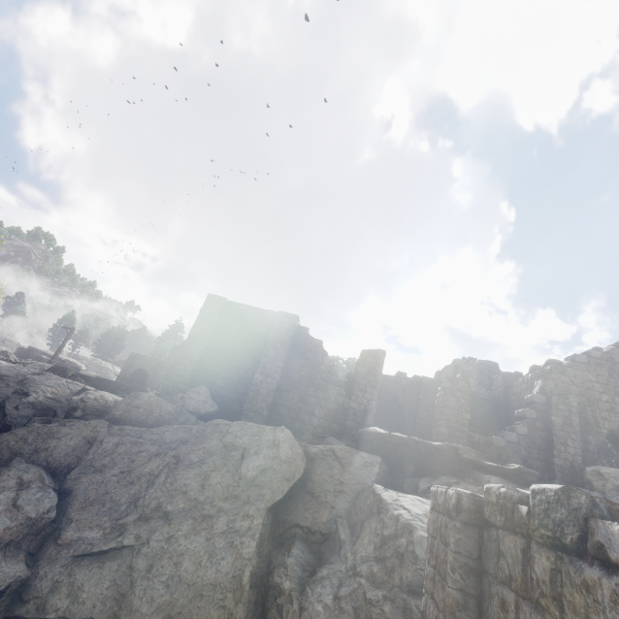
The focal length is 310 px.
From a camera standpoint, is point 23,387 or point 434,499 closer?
point 434,499

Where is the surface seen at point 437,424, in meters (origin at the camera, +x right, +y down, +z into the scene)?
(6.73, 6.13, 16.35)

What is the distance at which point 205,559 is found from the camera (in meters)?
8.42

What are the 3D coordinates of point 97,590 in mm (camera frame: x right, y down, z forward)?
(-5611, 7470, 8187)

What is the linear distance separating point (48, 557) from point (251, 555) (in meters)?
6.07

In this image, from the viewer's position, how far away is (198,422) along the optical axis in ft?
44.4

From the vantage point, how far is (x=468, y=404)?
52.8ft

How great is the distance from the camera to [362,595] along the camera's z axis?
6.49m

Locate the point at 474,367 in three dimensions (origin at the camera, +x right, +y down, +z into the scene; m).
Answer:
(14.60, 5.21, 27.38)

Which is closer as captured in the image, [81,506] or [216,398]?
[81,506]

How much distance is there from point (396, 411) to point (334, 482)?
1204 cm

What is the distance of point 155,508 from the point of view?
9.80 m

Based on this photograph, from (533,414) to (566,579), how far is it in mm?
17227

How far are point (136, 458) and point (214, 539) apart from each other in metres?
4.66

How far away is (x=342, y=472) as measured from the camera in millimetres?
10843

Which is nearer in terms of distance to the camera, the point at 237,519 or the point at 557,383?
the point at 237,519

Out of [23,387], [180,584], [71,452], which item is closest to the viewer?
[180,584]

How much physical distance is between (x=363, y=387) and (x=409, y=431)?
21.9 ft

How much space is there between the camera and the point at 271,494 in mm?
9811

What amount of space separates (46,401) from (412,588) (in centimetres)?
1863

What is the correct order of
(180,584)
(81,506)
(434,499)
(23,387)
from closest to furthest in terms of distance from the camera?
(434,499) → (180,584) → (81,506) → (23,387)

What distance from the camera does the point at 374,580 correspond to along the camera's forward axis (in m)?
6.92

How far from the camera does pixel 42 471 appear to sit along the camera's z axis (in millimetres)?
11148
